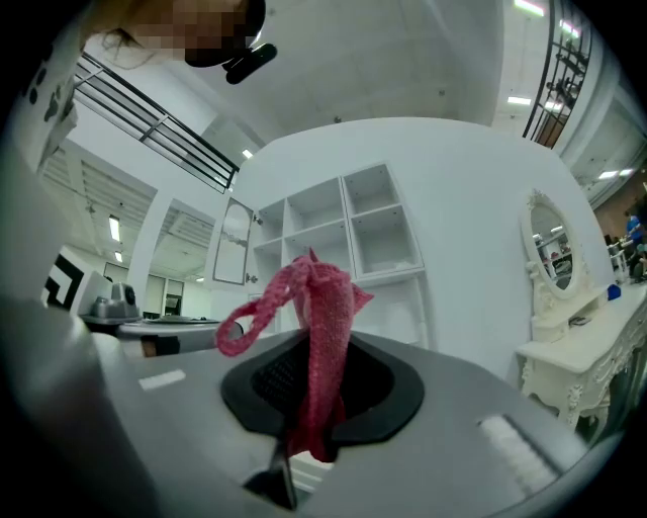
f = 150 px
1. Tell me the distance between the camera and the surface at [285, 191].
The surface at [285, 191] sits about 137.0 cm away.
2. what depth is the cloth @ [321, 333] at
It's roughly 7.5 cm from the lens.
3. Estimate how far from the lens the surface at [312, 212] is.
That's 114.4 cm.
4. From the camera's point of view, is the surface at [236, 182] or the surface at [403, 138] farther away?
It's the surface at [236, 182].
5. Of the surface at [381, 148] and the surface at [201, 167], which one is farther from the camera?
That's the surface at [201, 167].
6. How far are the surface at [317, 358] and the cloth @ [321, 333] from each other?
Around 1.7 cm, point to point.
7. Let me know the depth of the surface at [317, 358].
It's 7.6 cm away.
